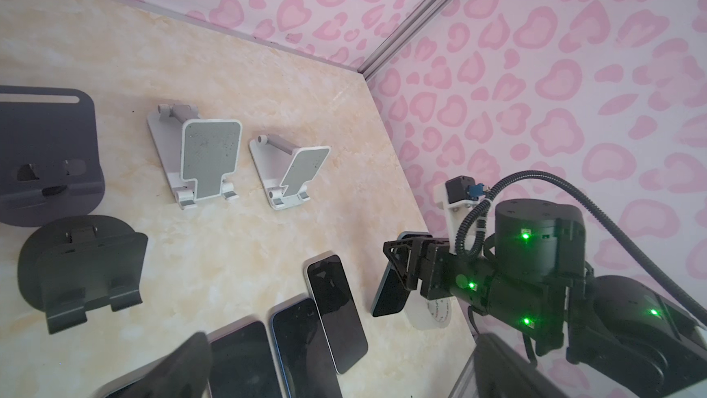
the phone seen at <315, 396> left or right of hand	left
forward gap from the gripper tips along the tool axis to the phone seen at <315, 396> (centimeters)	13
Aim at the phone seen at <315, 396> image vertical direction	down
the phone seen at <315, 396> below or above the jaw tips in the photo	below
